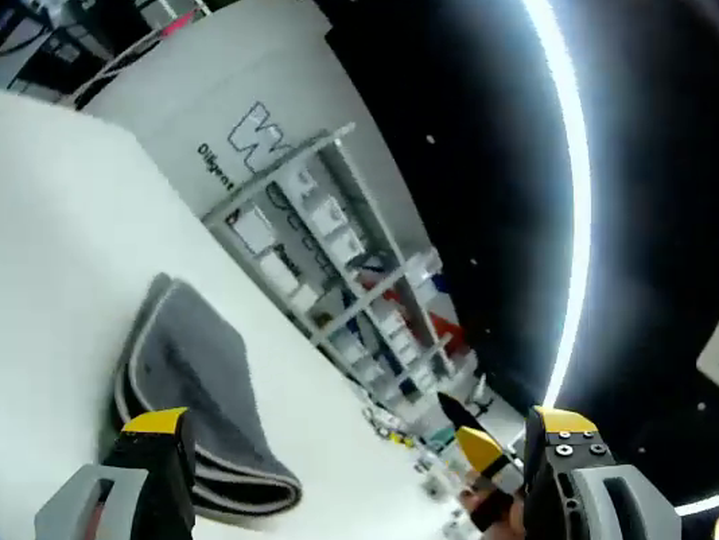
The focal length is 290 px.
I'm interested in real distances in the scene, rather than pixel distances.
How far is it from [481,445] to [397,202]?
3.414 m

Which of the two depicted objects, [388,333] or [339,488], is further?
[388,333]

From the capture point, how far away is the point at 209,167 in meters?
2.270

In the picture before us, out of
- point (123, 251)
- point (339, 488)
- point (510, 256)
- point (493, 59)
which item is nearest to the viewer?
point (123, 251)

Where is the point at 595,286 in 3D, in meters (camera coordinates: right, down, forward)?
(2.426, 0.119, 2.186)

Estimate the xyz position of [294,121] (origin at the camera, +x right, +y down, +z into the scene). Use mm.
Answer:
(-639, -1478, 2519)

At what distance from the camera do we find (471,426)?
299mm

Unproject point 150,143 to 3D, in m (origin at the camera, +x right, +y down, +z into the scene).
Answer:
(-1.865, -1.175, 1.869)

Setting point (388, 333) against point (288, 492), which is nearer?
point (288, 492)

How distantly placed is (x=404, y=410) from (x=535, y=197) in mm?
3869

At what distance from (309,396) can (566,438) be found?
0.671 m

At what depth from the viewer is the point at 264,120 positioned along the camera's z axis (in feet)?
7.755

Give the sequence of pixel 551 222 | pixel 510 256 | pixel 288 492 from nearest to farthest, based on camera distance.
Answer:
pixel 288 492, pixel 551 222, pixel 510 256

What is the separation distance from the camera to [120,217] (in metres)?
0.336

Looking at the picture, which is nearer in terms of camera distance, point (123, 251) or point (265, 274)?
point (123, 251)

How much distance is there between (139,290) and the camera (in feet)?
0.930

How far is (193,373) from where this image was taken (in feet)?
0.805

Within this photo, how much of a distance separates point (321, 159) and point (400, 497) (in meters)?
2.842

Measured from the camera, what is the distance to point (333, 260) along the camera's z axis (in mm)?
2650

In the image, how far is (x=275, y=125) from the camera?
2444 mm

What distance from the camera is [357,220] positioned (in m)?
3.226

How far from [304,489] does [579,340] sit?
3.780 m

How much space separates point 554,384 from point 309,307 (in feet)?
11.136
